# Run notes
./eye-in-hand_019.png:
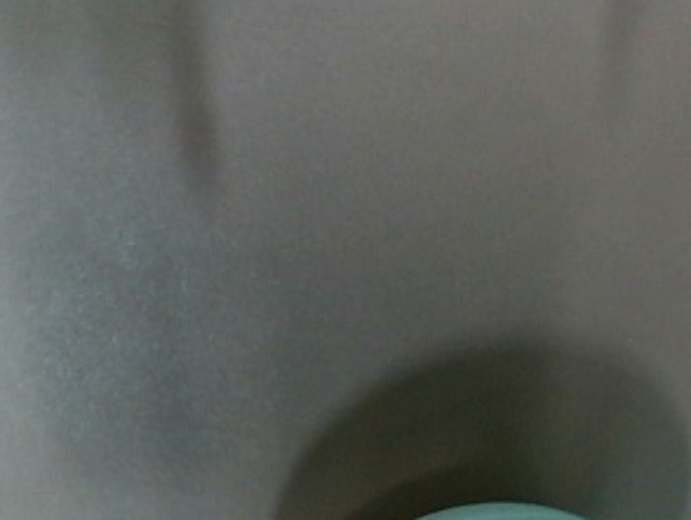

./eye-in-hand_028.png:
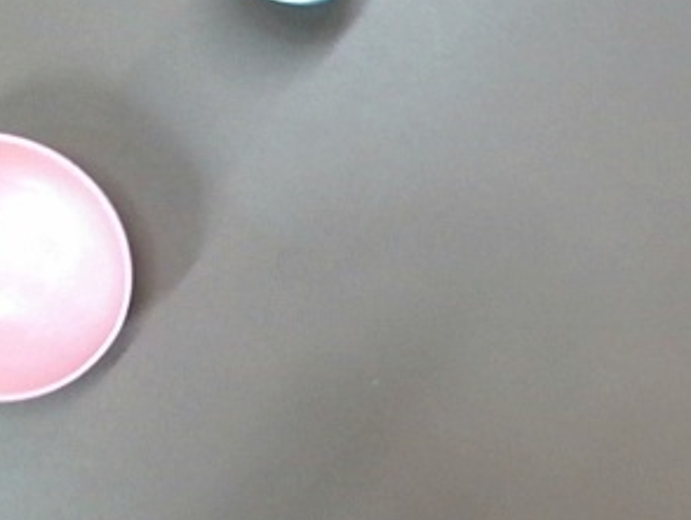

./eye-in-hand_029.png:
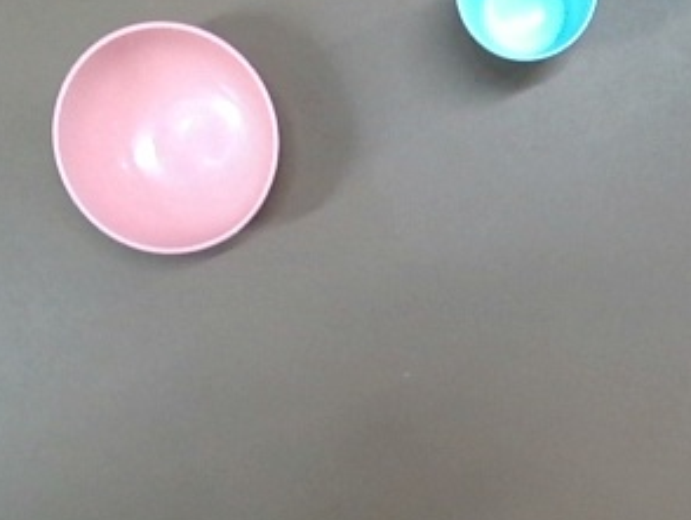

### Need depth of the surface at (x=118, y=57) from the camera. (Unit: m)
That's 0.579 metres.

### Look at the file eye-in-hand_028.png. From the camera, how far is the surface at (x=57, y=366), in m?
0.517 metres, roughly.

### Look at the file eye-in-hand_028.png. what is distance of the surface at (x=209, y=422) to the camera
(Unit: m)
0.545 metres.

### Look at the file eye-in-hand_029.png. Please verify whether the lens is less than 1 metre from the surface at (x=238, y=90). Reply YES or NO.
YES

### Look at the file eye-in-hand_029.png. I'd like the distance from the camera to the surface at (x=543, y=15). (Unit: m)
Approximately 0.562 metres.

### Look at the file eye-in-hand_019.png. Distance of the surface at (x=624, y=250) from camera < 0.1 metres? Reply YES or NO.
NO

